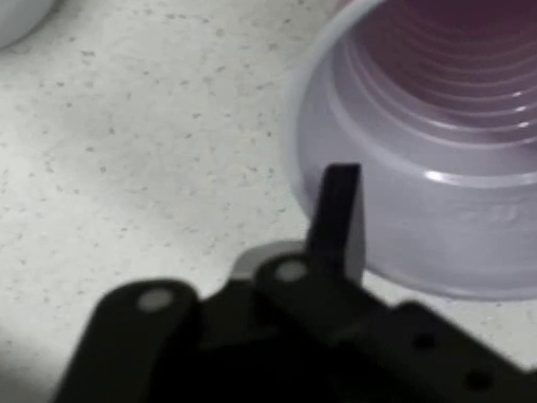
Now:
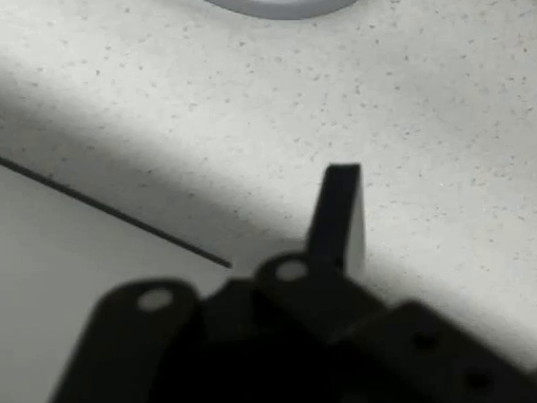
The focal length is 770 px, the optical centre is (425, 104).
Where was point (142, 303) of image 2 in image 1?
on the gripper
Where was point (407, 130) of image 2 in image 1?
[123, 225]
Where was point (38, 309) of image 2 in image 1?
out of view
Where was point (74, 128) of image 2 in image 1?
out of view
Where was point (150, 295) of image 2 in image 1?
on the gripper
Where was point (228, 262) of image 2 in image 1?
out of view
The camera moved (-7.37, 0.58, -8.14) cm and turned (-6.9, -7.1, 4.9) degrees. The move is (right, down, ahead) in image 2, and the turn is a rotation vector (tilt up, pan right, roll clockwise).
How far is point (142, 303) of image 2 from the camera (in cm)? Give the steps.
In image 1: it moves with the camera, so can't triangulate
Depth by eye: about 10.5 cm
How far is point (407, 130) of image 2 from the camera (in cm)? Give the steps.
In image 1: (123, 225)
Lens distortion: small
Without the rotation = (123, 225) rotated by (6.9, 7.1, -4.9) degrees = (238, 149)
Disparity in x = 238 - 407 = -169 px
Pixels from centre = 238 - 425 = -187 px
Depth = (focal length * move right - pixels from centre * move ahead) / disparity = (770 * (-7.37) - (-187) * (-8.14)) / (-169) = (-5674.9 - 1522.18) / (-169) = -7197.08 / (-169) = 42.6 cm
